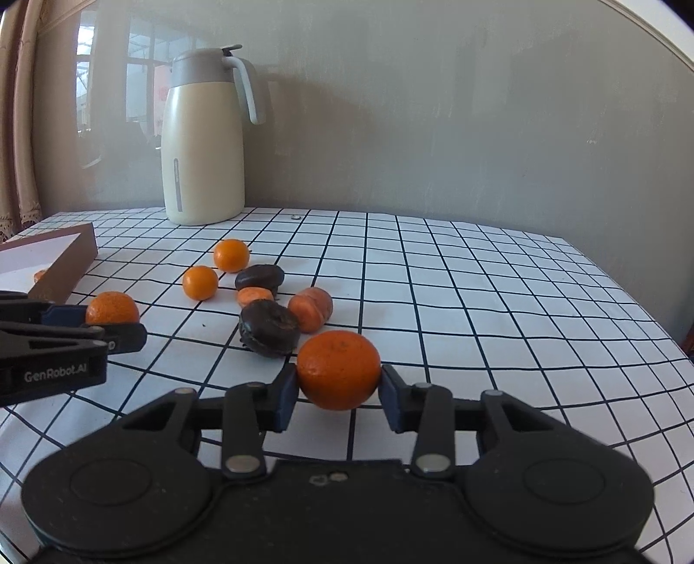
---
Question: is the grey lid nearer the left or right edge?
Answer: left

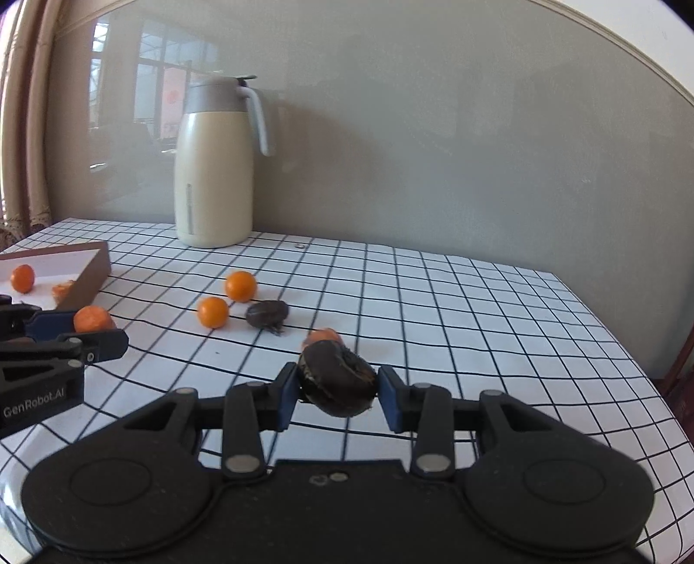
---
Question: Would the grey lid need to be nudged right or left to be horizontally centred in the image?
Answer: right

